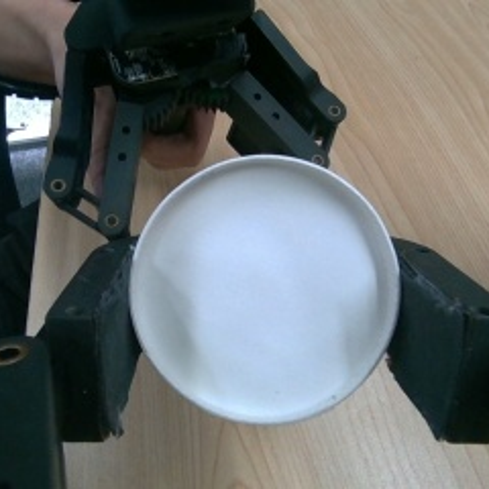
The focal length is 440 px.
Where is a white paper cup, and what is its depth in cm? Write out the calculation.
Location: (265, 276)
Opposite edges: (131, 289), (398, 289)
Apparent span = 398 - 131 = 267 px
Actual span ≈ 5.4 cm
Distance from the camera = focal length × actual span / apparent span = 440 × 5.4 / 267 = 8.9 cm
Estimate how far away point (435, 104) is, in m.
0.335
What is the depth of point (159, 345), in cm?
9.0
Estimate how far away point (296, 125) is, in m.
0.173
